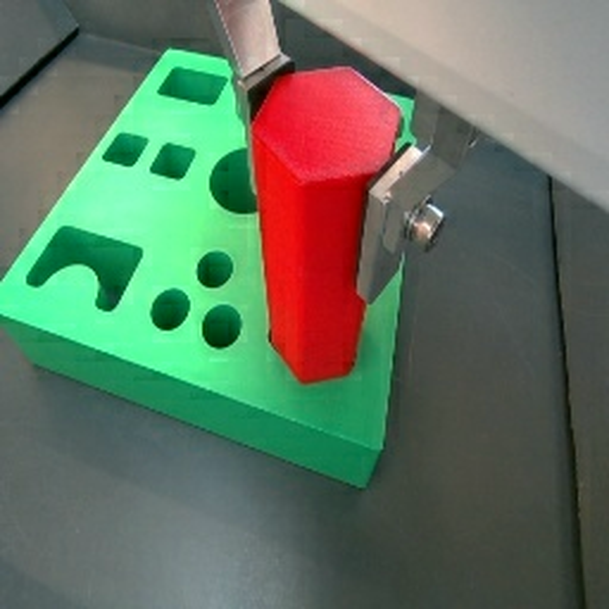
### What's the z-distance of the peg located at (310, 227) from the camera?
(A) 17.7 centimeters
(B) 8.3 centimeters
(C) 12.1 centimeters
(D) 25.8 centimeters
C

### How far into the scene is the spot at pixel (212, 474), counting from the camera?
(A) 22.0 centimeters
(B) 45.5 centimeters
A

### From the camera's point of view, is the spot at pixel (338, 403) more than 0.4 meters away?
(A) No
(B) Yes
A

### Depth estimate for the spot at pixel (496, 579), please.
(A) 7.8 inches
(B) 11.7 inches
A

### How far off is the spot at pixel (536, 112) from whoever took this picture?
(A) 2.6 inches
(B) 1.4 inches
A

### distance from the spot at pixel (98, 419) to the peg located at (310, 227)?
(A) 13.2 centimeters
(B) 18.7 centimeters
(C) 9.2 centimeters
B

